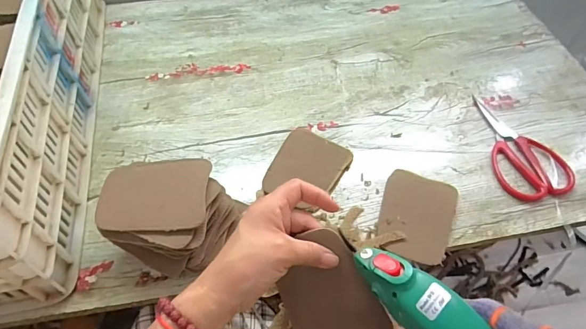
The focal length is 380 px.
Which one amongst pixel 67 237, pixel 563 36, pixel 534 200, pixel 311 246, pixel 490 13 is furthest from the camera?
pixel 563 36

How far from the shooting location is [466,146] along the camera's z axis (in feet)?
1.849

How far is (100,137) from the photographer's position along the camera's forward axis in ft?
1.875

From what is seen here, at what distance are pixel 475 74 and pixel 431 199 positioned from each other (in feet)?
0.943

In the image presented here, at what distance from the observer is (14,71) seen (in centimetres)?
37.8

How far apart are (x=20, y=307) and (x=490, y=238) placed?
0.553m

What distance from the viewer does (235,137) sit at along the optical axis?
1.884 ft

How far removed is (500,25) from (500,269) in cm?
63.9

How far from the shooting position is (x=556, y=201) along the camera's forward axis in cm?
50.6

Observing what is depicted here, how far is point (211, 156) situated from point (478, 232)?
37.0cm

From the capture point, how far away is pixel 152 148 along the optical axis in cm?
56.0

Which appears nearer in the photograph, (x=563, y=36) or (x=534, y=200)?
(x=534, y=200)

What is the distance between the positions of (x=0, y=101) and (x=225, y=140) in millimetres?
277

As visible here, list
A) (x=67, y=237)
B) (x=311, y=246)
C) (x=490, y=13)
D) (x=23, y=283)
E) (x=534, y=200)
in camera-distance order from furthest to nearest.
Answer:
(x=490, y=13), (x=534, y=200), (x=67, y=237), (x=23, y=283), (x=311, y=246)

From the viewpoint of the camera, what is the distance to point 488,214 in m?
0.497

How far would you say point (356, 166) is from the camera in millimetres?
539

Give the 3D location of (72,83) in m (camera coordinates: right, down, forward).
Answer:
(-0.314, -0.116, 0.547)

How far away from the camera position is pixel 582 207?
0.503 meters

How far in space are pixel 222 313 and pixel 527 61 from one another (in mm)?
682

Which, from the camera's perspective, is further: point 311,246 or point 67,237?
point 67,237

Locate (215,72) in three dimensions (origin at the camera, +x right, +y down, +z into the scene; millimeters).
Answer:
(-133, -159, 660)

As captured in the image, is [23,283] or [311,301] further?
[23,283]

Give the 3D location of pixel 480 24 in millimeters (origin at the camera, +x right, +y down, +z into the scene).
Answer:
(370, -276, 756)
